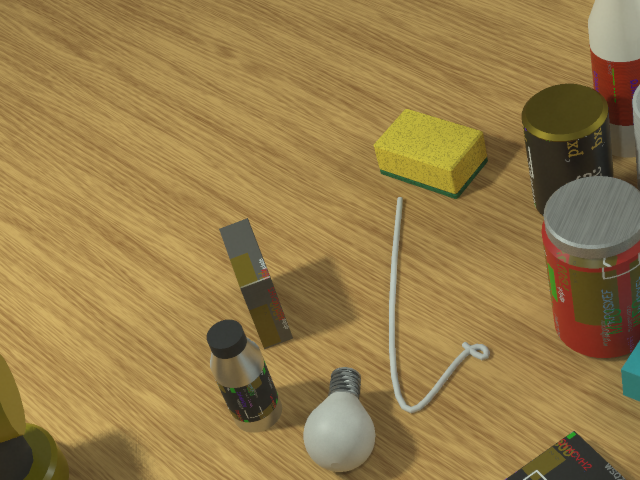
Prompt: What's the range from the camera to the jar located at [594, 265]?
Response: ~97 cm

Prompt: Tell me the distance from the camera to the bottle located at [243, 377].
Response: ~103 cm

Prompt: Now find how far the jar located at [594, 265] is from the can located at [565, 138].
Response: ~16 cm

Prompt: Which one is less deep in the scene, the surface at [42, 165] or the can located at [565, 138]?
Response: the can located at [565, 138]

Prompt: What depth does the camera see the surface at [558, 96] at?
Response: ~112 cm

